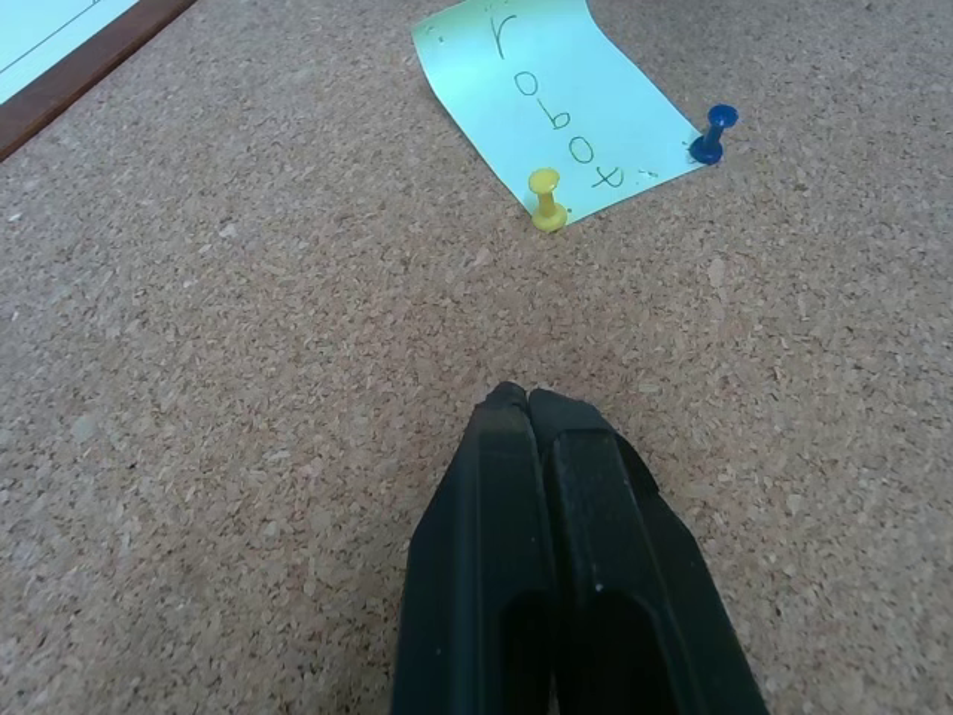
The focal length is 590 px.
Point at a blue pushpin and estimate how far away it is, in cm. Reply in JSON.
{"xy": [706, 149], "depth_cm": 14.0}
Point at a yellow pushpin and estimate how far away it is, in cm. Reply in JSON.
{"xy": [551, 215], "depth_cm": 13.0}
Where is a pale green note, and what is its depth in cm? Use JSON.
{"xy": [527, 75], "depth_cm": 16.4}
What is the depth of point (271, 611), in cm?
9.1
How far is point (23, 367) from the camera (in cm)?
12.0
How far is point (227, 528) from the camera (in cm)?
9.9
